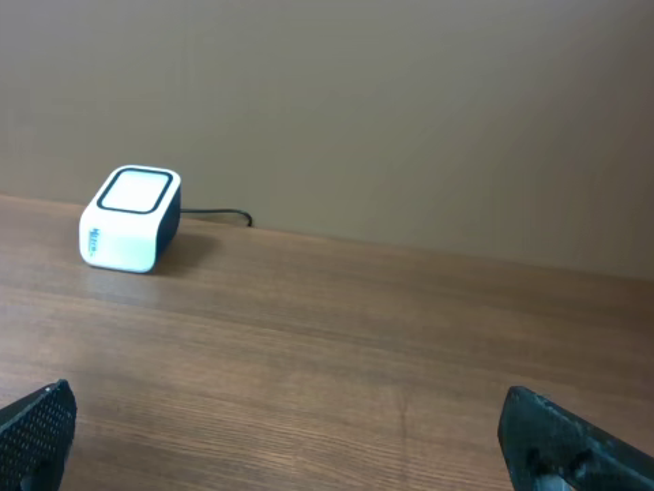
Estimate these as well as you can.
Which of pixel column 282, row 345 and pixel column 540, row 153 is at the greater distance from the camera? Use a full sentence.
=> Comparing pixel column 540, row 153 and pixel column 282, row 345, the more distant object is pixel column 540, row 153.
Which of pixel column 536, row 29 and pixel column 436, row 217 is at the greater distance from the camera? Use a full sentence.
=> Comparing pixel column 436, row 217 and pixel column 536, row 29, the more distant object is pixel column 436, row 217.
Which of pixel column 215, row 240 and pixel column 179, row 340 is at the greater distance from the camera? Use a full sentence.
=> Comparing pixel column 179, row 340 and pixel column 215, row 240, the more distant object is pixel column 215, row 240.
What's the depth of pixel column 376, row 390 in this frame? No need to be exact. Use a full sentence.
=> From where the picture was taken, pixel column 376, row 390 is about 0.37 meters away.
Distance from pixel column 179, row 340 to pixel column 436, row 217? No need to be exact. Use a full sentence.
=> The actual distance between pixel column 436, row 217 and pixel column 179, row 340 is close to 0.39 meters.
